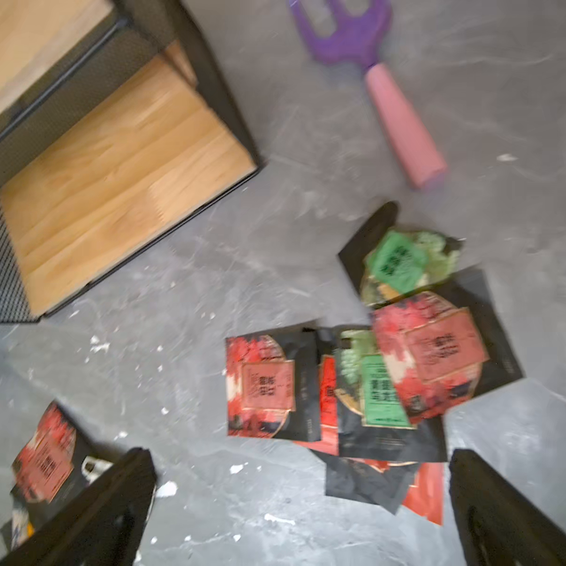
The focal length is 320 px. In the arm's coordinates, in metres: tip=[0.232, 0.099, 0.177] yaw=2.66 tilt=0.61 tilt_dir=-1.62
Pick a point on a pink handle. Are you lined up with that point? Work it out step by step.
Pink handle: pixel (372, 74)
Going straight down, the gripper lands at: (355, 370)
Offset right in the image ≈ 0.018 m
Offset up in the image ≈ 0.223 m
Image right, in the arm's axes = (cos(yaw), sin(yaw)) = (cos(2.66), sin(2.66)) = (-0.886, 0.463)
Image up, in the arm's axes = (-sin(yaw), cos(yaw)) = (-0.463, -0.886)
Move = offset right × image right + offset up × image up = 0.018 × (-0.886, 0.463) + 0.223 × (-0.463, -0.886) = (-0.119, -0.189) m
New position = tip + move = (0.232, 0.099) + (-0.119, -0.189) = (0.113, -0.090) m
Length of the move = √((-0.119)² + (-0.189)²) = 0.223 m
Lined up (within 0.02 m)? 0.223 ≥ 0.02, so no
